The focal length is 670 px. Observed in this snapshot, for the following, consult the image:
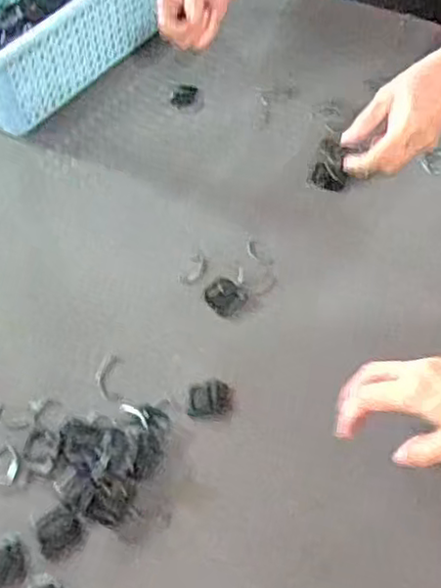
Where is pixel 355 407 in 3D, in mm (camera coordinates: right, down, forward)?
(94, 79, 465)

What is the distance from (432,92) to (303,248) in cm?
18.4

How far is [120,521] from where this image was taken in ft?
1.638

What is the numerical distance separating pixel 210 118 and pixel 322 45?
0.672 feet

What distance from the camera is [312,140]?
28.66 inches

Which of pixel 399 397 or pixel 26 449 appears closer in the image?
pixel 399 397

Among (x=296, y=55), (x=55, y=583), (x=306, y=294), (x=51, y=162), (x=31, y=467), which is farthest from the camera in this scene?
(x=296, y=55)

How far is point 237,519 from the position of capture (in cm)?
49.6

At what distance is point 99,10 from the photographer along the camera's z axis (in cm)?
77.2

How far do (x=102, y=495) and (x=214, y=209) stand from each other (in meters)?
0.307

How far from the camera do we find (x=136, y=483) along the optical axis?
510mm

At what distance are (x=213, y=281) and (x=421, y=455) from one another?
0.260 metres

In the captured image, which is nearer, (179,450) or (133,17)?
(179,450)

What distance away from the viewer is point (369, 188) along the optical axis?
666mm

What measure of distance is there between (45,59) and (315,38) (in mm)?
341

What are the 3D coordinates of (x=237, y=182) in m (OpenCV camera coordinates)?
(0.018, -0.117, 0.703)

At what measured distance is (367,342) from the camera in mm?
570

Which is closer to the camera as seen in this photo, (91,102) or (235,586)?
(235,586)

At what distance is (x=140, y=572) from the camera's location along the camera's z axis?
48.1 centimetres

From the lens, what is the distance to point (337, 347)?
0.571 meters

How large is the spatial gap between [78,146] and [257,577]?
0.496 meters

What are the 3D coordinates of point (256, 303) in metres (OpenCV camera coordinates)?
(0.033, 0.009, 0.604)

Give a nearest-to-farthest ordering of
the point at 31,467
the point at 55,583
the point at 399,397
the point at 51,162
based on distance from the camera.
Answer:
the point at 399,397
the point at 55,583
the point at 31,467
the point at 51,162
